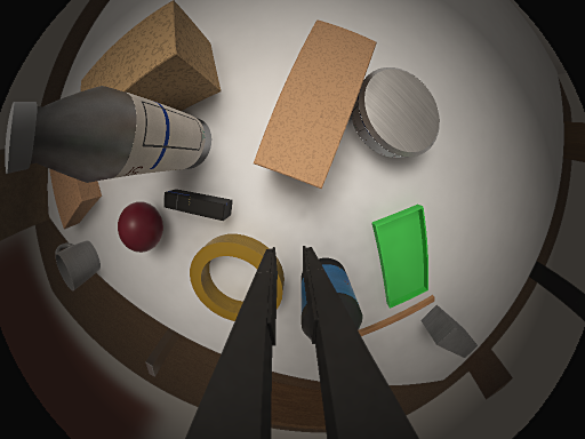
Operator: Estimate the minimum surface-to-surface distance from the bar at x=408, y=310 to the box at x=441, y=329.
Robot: 2.0cm
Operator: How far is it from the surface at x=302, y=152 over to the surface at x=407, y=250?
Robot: 16.9cm
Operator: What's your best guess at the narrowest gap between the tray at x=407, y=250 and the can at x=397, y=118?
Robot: 5.5cm
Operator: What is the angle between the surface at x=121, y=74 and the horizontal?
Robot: 0 degrees
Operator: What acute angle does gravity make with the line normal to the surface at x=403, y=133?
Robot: 0 degrees
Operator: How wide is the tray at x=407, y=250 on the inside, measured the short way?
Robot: 5.6cm
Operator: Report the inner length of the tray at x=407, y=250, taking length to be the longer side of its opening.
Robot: 11.5cm
